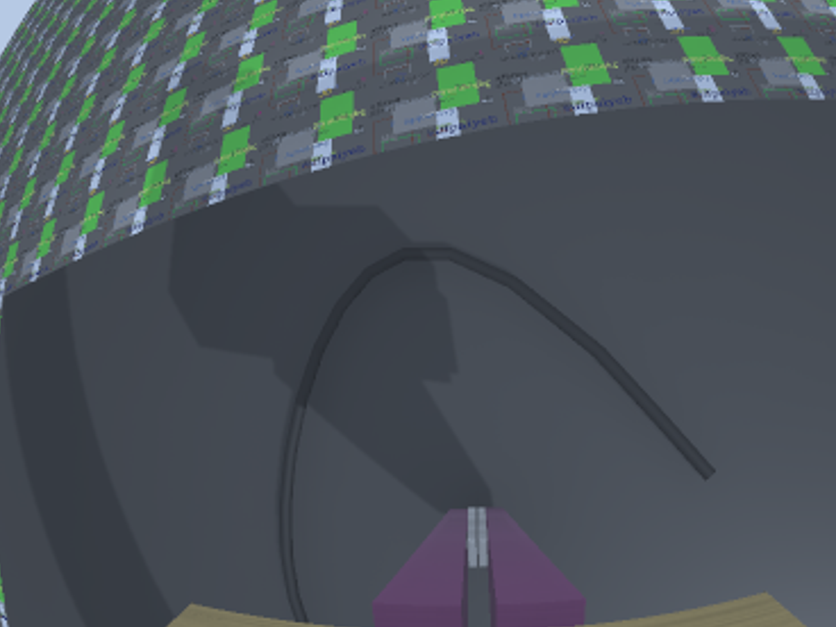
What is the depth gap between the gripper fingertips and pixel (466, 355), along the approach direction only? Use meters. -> Approximately 0.017 meters.
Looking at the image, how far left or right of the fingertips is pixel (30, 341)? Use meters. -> 0.268 meters left to line up with pixel (30, 341).
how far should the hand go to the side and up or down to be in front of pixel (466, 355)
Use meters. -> Move 0.003 meters left and 0.050 meters up.
